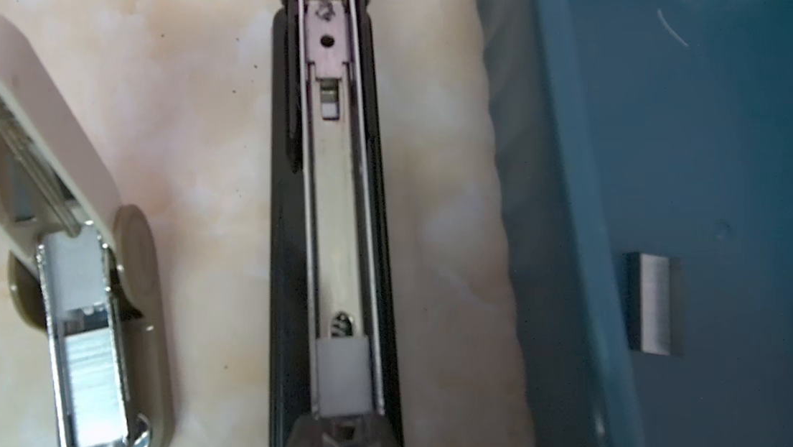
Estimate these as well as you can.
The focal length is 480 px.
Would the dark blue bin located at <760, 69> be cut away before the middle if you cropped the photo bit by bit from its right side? Yes
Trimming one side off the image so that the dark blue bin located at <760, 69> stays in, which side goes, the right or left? Left
